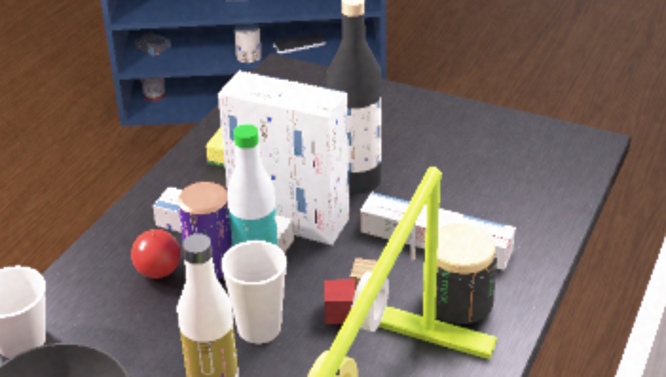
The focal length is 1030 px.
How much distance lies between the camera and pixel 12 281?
129.6 centimetres

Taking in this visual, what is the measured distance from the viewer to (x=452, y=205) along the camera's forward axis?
151.3cm

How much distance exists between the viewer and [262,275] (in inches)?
51.62

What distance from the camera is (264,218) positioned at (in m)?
1.319

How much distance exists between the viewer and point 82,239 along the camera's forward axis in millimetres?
1462

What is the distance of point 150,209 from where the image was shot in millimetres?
1514

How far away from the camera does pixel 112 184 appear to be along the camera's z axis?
2.910 meters

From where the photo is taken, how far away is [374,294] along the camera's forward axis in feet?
3.312

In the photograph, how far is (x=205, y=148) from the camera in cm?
163.4
